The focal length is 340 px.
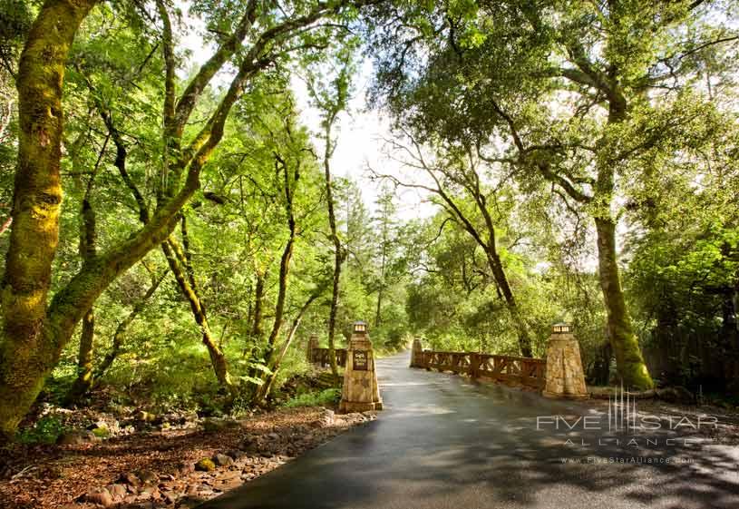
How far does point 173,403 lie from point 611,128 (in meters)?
12.7

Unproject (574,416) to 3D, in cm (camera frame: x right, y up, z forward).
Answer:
(421, -331, 707)

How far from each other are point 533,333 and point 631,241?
7.51 m

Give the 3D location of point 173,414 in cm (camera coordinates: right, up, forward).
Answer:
(-456, -371, 801)

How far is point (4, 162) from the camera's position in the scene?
624 cm

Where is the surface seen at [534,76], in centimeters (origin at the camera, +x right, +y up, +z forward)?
(451, 486, 941)

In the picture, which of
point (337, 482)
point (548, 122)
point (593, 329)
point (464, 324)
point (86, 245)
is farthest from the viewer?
point (464, 324)

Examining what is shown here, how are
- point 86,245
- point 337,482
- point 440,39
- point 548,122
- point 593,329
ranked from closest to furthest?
point 337,482
point 86,245
point 440,39
point 548,122
point 593,329

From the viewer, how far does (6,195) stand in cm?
639

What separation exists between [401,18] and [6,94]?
23.7 feet

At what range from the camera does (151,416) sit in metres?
7.52

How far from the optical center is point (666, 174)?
7.93 meters

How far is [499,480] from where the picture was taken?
386cm

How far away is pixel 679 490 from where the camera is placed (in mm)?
3566

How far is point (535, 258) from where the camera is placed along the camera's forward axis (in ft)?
64.1

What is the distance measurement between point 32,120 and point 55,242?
1053mm

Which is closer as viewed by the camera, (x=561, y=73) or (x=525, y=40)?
(x=525, y=40)

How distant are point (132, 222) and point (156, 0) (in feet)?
18.1

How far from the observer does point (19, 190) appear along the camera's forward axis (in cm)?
290

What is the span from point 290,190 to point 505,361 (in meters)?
10.0

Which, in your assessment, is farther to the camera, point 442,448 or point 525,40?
point 525,40

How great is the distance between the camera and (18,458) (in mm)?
4000

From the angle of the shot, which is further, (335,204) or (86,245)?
(335,204)
